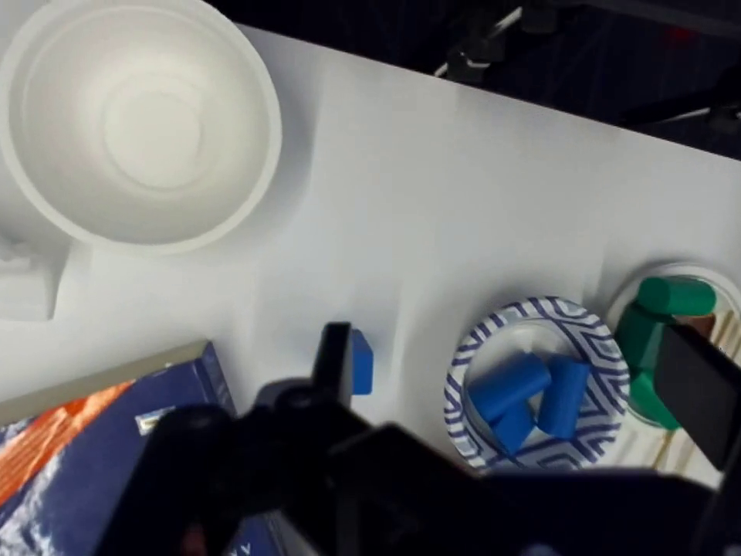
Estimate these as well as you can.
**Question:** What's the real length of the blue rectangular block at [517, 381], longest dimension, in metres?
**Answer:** approximately 0.064 m

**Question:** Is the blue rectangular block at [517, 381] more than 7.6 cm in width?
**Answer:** no

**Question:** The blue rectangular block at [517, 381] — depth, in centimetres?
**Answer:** approximately 43.9 cm

